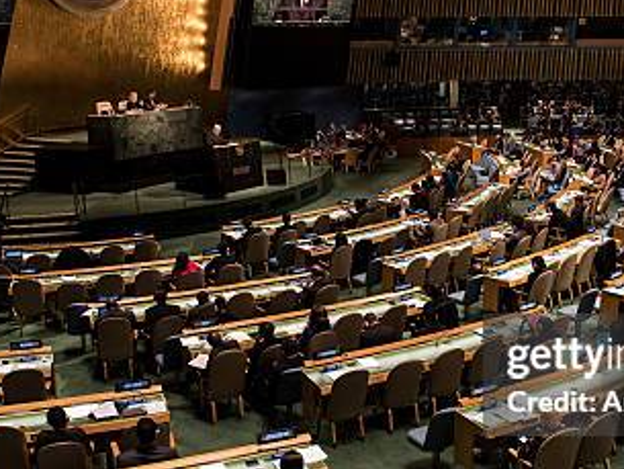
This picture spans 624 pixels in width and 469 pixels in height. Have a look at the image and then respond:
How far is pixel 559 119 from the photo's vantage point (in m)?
32.9

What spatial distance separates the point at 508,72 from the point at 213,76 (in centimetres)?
996

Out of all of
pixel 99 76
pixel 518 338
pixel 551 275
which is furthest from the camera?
pixel 99 76

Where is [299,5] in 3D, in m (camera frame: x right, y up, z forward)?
(-0.33, 6.43, 27.21)

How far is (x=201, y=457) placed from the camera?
8125 millimetres

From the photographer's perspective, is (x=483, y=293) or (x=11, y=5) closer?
(x=483, y=293)

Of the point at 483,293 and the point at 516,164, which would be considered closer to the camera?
the point at 483,293

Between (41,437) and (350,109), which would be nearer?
(41,437)

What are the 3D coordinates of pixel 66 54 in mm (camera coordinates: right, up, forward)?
(-6059, 4459, 24381)

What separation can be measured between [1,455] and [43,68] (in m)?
16.9

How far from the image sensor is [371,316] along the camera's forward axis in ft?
39.8

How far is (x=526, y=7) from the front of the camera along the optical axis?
1207 inches

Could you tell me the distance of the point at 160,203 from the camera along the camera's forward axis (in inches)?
826

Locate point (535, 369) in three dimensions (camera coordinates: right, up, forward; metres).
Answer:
(2.49, -1.51, 10.66)

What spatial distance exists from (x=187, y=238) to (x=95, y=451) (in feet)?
36.0

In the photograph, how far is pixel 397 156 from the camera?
103ft

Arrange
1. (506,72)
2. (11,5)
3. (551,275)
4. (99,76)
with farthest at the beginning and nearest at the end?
(506,72) > (99,76) > (11,5) > (551,275)

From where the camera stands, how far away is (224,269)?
47.5 feet

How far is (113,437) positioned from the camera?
9.16 m

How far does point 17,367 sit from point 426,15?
22.9 metres

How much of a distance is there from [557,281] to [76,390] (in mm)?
7095

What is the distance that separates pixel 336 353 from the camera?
1073 cm

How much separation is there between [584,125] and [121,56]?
15.6 metres
